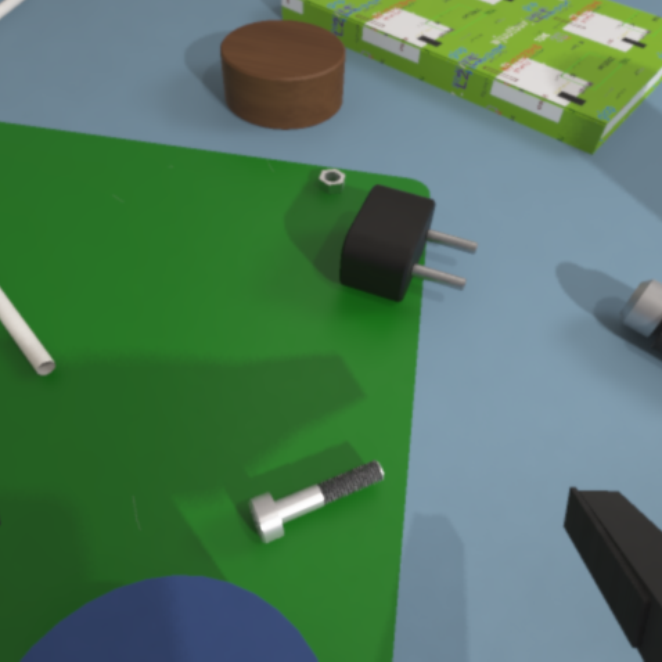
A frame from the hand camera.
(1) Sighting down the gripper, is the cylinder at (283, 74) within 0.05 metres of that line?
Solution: No
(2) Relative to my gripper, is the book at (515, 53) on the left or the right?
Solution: Right
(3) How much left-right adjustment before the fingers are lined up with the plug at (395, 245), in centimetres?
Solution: 2.9 centimetres to the right
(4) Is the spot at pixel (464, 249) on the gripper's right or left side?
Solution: Right
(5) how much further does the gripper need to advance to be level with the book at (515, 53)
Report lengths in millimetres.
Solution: Roughly 228 millimetres
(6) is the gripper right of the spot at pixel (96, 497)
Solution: Yes
